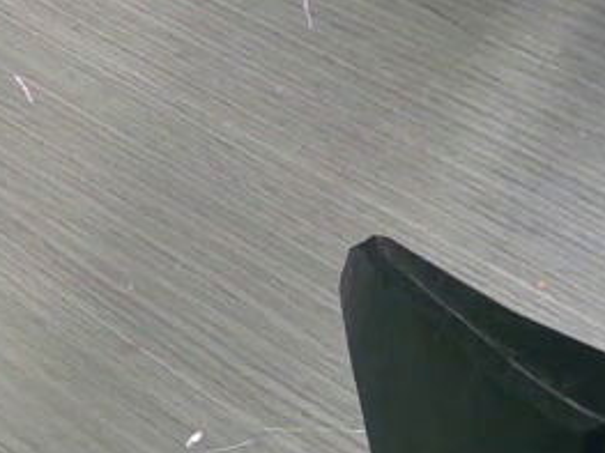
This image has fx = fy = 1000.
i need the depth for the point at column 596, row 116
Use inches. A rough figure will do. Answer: 10
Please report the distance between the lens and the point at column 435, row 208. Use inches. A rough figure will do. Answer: 11
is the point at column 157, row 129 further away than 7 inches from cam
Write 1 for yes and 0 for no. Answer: 1
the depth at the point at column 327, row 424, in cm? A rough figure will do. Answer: 31
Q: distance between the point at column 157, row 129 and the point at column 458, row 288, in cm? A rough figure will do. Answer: 18
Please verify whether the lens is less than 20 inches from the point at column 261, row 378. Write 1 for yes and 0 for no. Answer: 1
